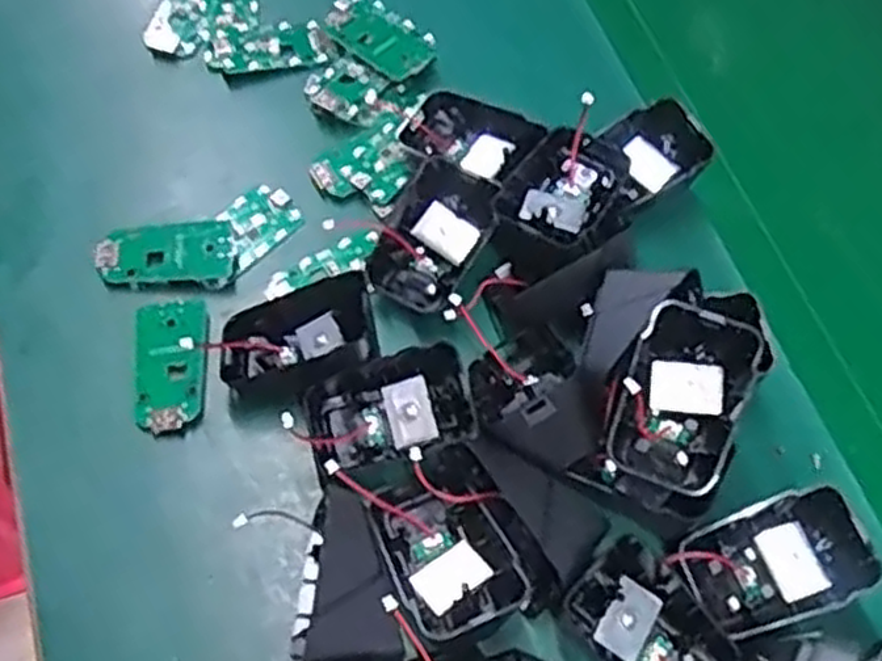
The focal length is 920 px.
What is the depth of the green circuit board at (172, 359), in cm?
40.6
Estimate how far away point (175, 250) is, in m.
0.428
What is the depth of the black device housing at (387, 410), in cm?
38.4
